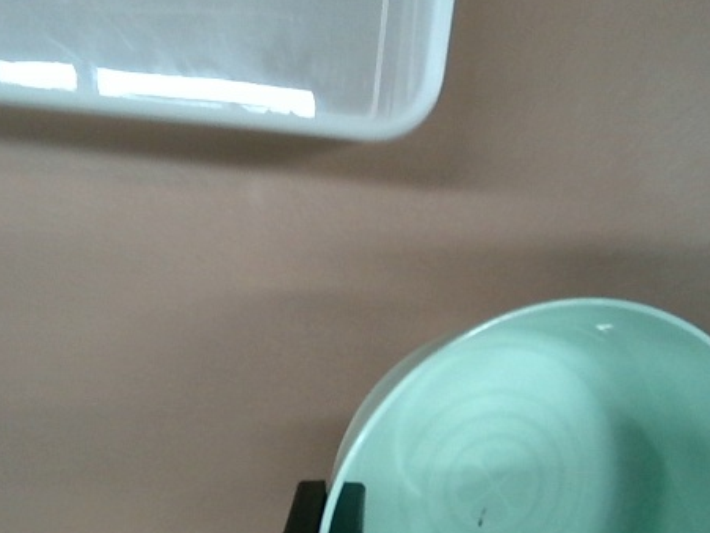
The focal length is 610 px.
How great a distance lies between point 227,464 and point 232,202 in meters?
0.111

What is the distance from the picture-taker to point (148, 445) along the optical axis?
0.256 metres

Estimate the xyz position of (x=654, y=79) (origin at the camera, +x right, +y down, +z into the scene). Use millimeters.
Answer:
(114, -71, 234)

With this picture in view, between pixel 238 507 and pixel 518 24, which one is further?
pixel 238 507

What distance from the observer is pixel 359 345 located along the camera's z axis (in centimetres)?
24.8

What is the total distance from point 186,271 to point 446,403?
4.89 inches

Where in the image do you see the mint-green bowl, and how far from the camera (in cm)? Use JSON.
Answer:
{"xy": [581, 478], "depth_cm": 18.0}

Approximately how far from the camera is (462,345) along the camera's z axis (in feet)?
0.573

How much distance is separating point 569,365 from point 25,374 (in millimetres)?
216

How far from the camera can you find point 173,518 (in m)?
0.259

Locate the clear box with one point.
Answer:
[173, 22]

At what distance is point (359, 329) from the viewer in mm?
247

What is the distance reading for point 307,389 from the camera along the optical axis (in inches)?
9.88

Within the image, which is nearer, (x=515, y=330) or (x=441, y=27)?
(x=515, y=330)

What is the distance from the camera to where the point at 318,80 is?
23.8 centimetres

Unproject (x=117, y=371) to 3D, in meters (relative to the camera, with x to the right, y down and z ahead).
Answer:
(-0.099, 0.044, 0.253)

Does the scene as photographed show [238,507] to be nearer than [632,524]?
No

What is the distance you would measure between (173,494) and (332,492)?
0.150 m

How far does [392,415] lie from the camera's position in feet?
0.571
